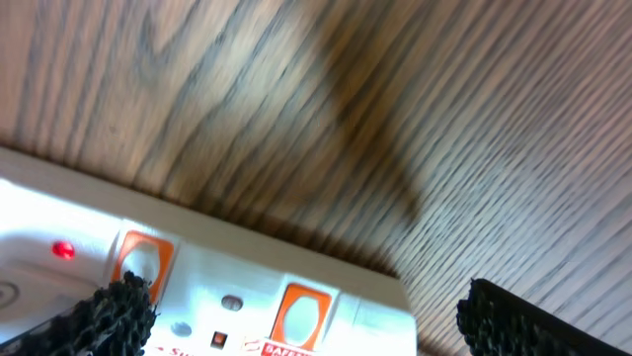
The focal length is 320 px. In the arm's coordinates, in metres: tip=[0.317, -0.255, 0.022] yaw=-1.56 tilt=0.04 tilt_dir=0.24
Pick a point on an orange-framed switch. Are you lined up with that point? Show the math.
Orange-framed switch: at (303, 298)
Going straight down, the gripper lands at: (313, 253)
Gap right in the picture ≈ -0.003 m
Gap up in the picture ≈ -0.010 m
Picture right, in the arm's axes = (cos(yaw), sin(yaw)) = (cos(-1.56), sin(-1.56)) = (0.011, -1.000)
Picture up, in the arm's axes = (-sin(yaw), cos(yaw)) = (1.000, 0.011)
Move = gap right * picture right + gap up * picture up = -0.003 * (0.011, -1.000) + (-0.010) * (1.000, 0.011) = (-0.010, 0.003) m
Target = tip + move = (0.317, -0.255) + (-0.010, 0.003) = (0.307, -0.252) m
Distance to move = sqrt((-0.010)^2 + 0.003^2) = 0.010 m
Lined up (within 0.02 m)? 0.010 < 0.02, so yes
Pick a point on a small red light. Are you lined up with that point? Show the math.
Small red light: at (62, 247)
Going straight down, the gripper lands at: (313, 253)
Gap right in the picture ≈ -0.078 m
Gap up in the picture ≈ 0.010 m
Picture right, in the arm's axes = (cos(yaw), sin(yaw)) = (cos(-1.56), sin(-1.56)) = (0.011, -1.000)
Picture up, in the arm's axes = (-sin(yaw), cos(yaw)) = (1.000, 0.011)
Move = gap right * picture right + gap up * picture up = -0.078 * (0.011, -1.000) + 0.010 * (1.000, 0.011) = (0.009, 0.078) m
Target = tip + move = (0.317, -0.255) + (0.009, 0.078) = (0.326, -0.177) m
Distance to move = sqrt(0.009^2 + 0.078^2) = 0.079 m
Lined up (within 0.02 m)? 0.079 >= 0.02, so no
